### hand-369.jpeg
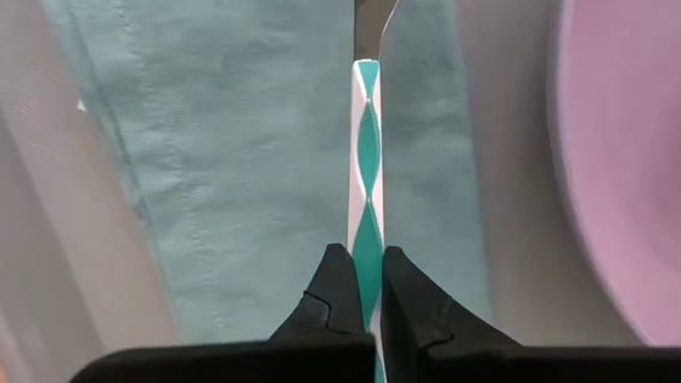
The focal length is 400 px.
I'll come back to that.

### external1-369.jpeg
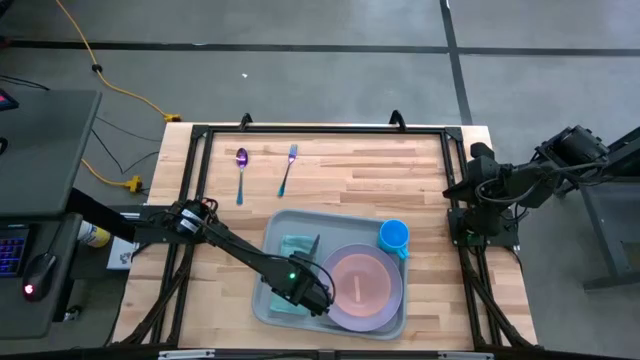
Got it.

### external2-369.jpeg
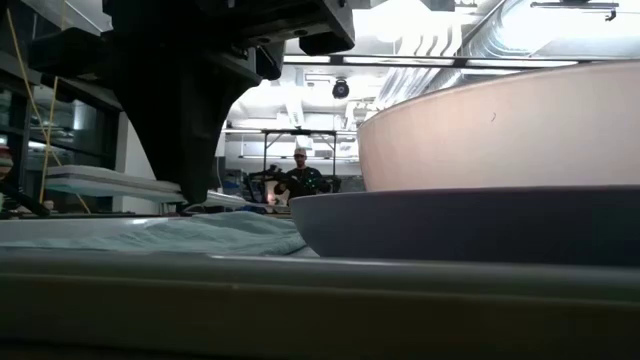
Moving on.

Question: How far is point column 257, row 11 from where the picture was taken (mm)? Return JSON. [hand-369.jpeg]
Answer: {"answer_mm": 131}

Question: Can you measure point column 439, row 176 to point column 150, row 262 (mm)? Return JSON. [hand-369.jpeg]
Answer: {"answer_mm": 116}

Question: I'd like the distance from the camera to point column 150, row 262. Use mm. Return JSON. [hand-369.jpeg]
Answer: {"answer_mm": 152}

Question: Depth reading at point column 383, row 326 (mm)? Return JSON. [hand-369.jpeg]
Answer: {"answer_mm": 86}

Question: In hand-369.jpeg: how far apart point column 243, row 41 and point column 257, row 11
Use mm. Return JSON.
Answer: {"answer_mm": 11}

